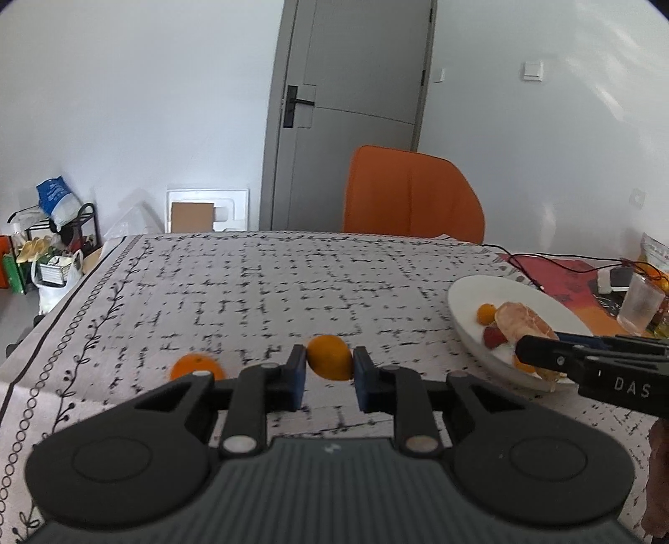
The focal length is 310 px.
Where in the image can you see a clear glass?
(639, 303)

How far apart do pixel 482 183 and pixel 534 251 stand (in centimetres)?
42.0

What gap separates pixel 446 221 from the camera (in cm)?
88.1

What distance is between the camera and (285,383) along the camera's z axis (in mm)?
97

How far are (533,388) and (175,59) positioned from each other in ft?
6.08

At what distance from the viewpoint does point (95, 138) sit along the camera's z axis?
122.2cm

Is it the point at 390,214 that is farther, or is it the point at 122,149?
the point at 122,149

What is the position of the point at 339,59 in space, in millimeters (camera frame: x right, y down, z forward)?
(41, -1191, 1383)

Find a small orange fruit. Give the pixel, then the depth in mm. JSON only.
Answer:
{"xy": [329, 357], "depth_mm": 144}

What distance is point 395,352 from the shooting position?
28.5 centimetres

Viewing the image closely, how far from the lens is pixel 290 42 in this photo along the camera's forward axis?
1.28 meters

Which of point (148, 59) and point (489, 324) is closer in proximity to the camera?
point (489, 324)

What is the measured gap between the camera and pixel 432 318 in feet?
1.13

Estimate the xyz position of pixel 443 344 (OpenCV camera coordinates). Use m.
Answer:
(0.116, 0.067, 0.305)

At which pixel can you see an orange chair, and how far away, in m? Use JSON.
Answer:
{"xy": [412, 196], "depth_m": 0.864}

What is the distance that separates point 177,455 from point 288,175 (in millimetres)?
1718

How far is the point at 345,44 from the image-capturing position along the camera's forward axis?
1.34m

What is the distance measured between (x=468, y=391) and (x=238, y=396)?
67 mm

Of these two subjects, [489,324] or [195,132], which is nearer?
[489,324]

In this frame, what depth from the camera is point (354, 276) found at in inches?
16.04

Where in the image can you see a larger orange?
(196, 366)
